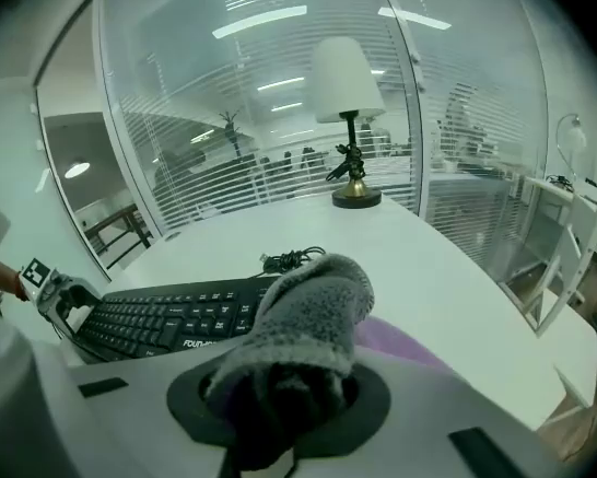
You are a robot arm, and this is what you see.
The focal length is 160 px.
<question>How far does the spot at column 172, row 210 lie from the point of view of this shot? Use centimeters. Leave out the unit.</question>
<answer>57.3</answer>
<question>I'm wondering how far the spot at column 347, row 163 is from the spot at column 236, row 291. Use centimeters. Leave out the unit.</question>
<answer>39.0</answer>
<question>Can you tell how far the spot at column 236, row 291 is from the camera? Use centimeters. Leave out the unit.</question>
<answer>17.3</answer>
